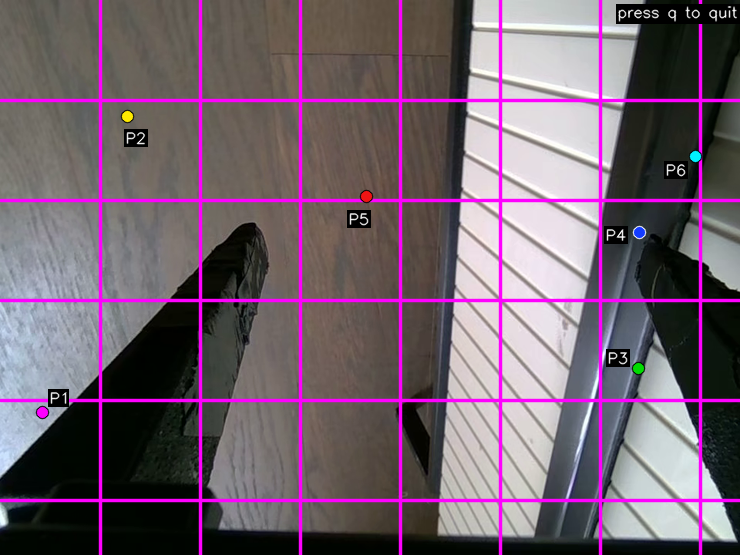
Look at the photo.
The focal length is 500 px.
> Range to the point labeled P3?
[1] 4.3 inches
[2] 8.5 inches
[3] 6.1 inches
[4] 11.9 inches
3
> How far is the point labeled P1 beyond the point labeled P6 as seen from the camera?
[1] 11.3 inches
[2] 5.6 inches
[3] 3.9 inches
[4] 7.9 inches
1
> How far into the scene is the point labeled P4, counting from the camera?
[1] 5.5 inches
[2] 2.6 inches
1
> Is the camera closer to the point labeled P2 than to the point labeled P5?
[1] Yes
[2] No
1
